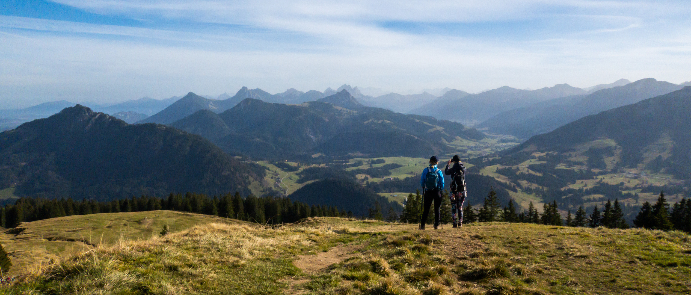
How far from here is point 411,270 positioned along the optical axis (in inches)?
383

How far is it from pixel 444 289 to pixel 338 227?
46.9 feet

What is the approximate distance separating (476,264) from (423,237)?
363 centimetres

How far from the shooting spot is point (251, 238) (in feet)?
46.1

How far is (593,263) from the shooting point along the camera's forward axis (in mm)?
10352

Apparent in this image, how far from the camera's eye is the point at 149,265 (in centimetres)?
873

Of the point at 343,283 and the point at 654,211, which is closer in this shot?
the point at 343,283

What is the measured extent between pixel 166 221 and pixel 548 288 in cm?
7769

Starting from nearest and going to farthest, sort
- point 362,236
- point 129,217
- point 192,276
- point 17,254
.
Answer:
1. point 192,276
2. point 362,236
3. point 17,254
4. point 129,217

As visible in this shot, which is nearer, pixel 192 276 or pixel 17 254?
pixel 192 276

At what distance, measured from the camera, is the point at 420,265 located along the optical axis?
34.4 ft

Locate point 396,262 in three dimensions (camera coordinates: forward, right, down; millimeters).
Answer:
(10773, 1868, 4266)

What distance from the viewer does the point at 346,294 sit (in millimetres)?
7688

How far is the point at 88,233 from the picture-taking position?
51.9m

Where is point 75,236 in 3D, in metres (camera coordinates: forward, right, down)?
(48.31, -44.82, 14.83)

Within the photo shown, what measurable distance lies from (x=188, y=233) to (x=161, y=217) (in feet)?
232

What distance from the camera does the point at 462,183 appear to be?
17578mm

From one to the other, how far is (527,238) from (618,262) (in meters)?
4.05

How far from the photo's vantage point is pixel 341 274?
947 cm

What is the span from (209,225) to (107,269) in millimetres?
9300

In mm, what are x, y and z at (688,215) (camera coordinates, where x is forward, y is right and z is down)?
(48312, 56959, 11251)

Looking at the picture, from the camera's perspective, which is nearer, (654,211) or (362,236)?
(362,236)

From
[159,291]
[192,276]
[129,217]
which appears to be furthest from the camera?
[129,217]
